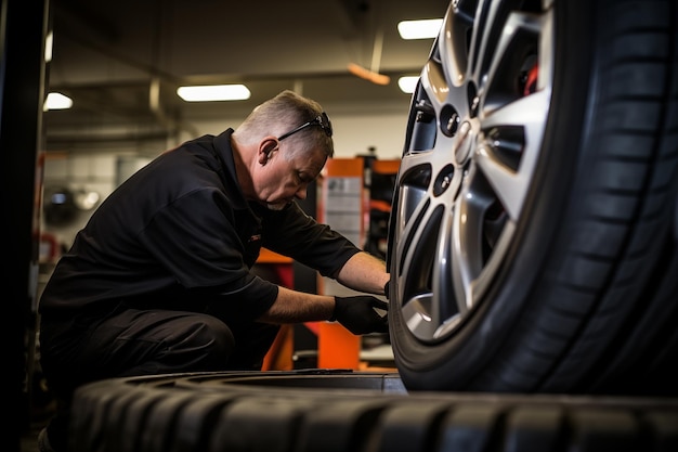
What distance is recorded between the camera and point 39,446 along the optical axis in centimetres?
144

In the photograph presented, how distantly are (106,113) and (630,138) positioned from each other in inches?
453

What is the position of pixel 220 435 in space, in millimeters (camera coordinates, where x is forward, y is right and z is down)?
(603, -101, 179)

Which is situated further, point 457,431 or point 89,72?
point 89,72

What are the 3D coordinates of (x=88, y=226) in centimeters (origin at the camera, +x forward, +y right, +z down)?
(170, -60, 0)

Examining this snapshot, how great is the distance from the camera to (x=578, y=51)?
662 millimetres

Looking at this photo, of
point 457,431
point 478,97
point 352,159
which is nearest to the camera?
point 457,431

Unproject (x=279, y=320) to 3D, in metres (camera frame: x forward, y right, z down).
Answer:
(1.66, -0.14, 0.22)

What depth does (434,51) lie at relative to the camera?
1187 millimetres

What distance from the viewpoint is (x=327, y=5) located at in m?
7.82

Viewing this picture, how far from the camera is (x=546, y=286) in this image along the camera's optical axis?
2.10ft

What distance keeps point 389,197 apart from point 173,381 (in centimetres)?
394

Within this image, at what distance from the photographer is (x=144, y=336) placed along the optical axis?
1.47m

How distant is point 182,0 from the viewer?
7.67 meters

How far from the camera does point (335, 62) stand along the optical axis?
29.9 ft

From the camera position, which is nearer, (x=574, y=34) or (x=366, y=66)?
(x=574, y=34)

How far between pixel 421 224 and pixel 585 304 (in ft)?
1.46

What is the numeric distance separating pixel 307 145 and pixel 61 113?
33.5ft

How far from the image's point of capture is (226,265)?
153 centimetres

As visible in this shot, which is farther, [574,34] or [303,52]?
[303,52]

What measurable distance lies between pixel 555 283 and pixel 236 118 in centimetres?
1106

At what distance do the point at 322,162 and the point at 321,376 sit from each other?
2.71 ft

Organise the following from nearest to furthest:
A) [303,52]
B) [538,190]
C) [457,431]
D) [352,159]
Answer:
[457,431]
[538,190]
[352,159]
[303,52]
